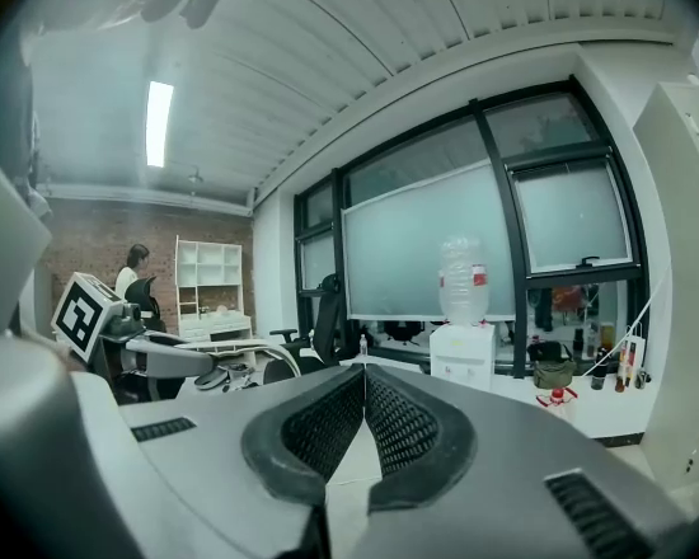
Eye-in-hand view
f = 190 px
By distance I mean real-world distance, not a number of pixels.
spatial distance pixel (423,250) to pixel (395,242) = 0.30 metres.
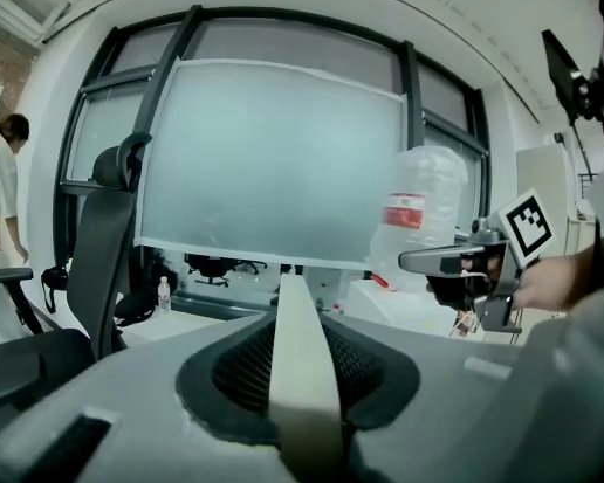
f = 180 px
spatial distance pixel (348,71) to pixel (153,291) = 1.91 metres.
